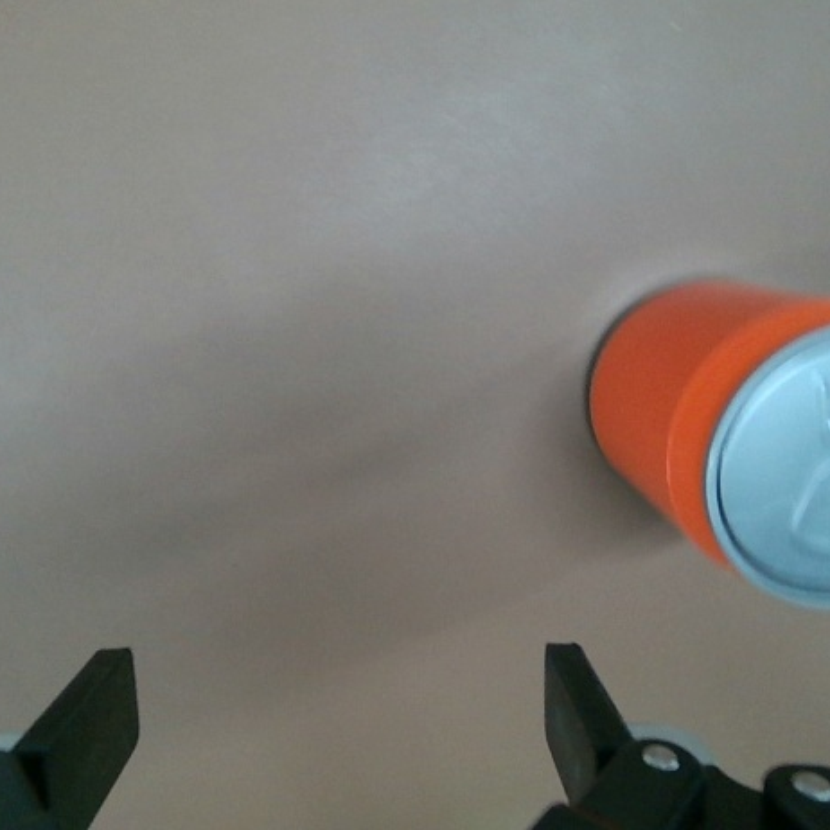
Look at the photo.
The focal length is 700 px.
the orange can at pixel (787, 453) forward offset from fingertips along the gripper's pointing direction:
0.21 meters
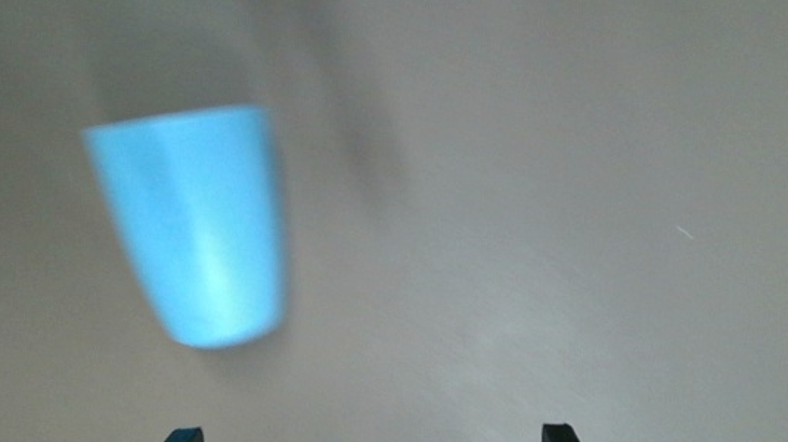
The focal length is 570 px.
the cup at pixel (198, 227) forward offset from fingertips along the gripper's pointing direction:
0.11 meters
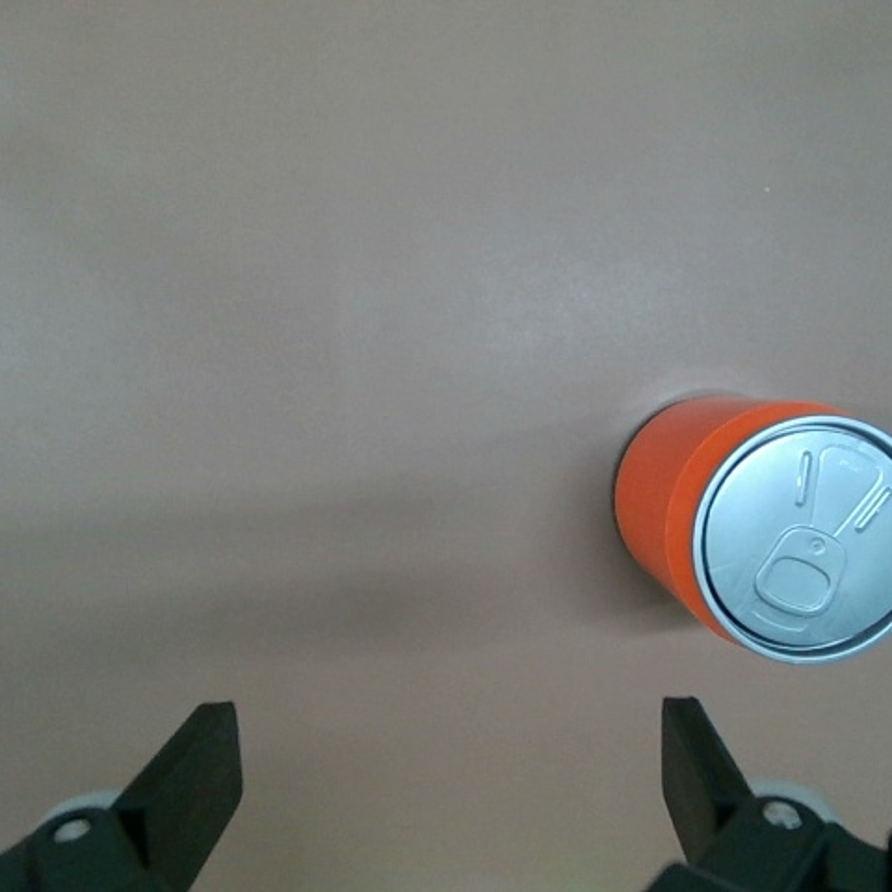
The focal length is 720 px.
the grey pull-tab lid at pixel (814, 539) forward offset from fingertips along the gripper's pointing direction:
0.29 meters
